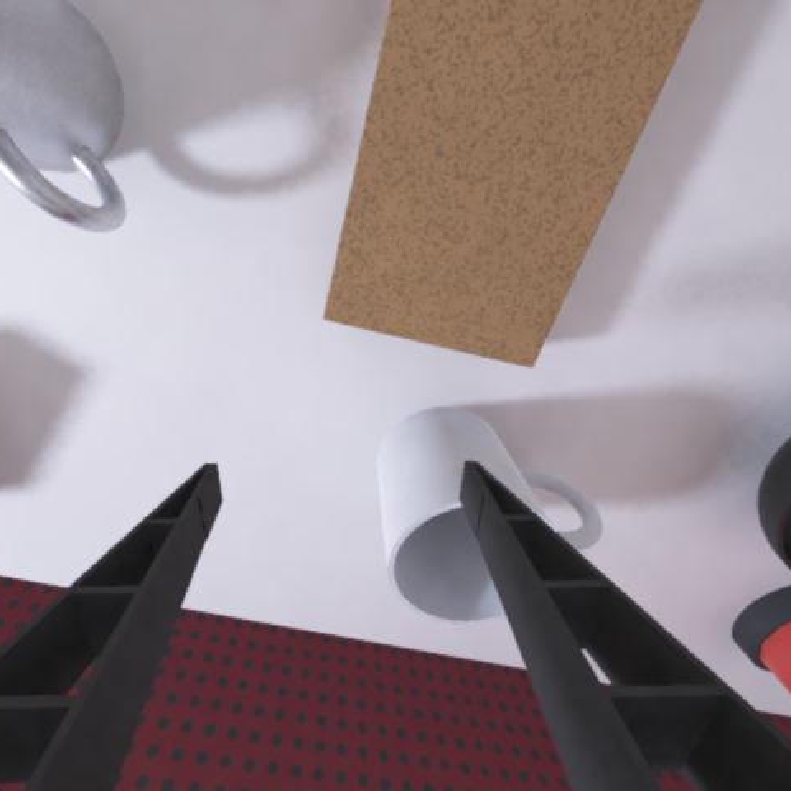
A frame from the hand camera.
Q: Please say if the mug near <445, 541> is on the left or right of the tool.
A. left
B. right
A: B. right
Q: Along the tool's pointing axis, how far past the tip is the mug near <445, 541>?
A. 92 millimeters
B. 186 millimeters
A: A. 92 millimeters
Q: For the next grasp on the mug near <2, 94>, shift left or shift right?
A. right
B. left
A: B. left
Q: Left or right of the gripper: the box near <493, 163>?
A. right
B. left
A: A. right
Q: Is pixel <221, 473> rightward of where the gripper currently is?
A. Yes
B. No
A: B. No
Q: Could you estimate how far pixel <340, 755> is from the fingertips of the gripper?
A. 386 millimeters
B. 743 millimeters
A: A. 386 millimeters
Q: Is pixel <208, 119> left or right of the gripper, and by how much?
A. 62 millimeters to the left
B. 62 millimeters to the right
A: A. 62 millimeters to the left
